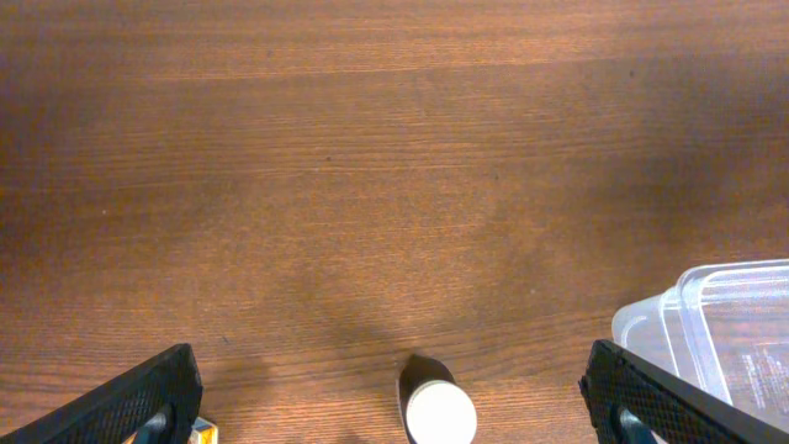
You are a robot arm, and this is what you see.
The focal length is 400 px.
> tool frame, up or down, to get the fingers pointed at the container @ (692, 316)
down
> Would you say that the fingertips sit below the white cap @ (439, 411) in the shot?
no
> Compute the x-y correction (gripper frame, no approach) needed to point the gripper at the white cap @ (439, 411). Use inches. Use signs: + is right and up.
(0.8, -3.1)
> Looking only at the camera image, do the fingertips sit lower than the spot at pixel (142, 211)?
yes
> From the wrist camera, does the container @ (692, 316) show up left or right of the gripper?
right
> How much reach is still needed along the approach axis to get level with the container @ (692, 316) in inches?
4.0
